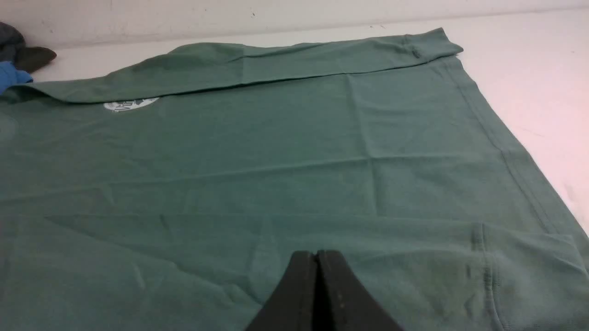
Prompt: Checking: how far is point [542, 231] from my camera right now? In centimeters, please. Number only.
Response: 31.3

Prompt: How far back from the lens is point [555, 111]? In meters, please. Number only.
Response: 0.447

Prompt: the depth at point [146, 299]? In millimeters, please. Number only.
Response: 300

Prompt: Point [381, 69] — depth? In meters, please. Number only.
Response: 0.585

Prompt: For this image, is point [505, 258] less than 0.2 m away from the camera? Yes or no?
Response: No

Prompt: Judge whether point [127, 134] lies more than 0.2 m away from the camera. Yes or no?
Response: Yes

